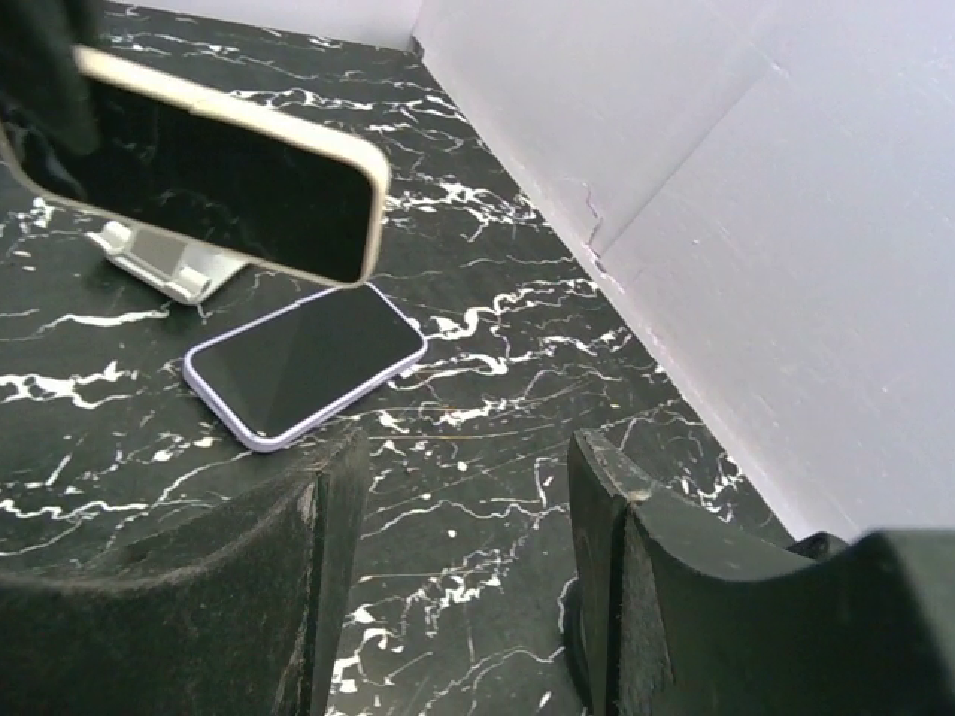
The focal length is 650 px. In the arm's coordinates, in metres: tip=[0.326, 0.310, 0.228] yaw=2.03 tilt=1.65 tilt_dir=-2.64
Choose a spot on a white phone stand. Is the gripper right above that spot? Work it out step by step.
White phone stand: pixel (179, 267)
Going straight down, the gripper lands at: (264, 713)
Offset right in the image ~ -0.111 m
Offset up in the image ~ 0.221 m
Image right, in the arm's axes = (cos(yaw), sin(yaw)) = (cos(2.03), sin(2.03)) = (-0.443, 0.896)
Image up, in the arm's axes = (-sin(yaw), cos(yaw)) = (-0.896, -0.443)
Move = offset right * image right + offset up * image up = -0.111 * (-0.443, 0.896) + 0.221 * (-0.896, -0.443) = (-0.149, -0.197) m
Target = tip + move = (0.326, 0.310) + (-0.149, -0.197) = (0.177, 0.113) m
Length of the move = sqrt((-0.149)**2 + (-0.197)**2) = 0.247 m
Lined up (within 0.02 m)? 0.247 >= 0.02, so no
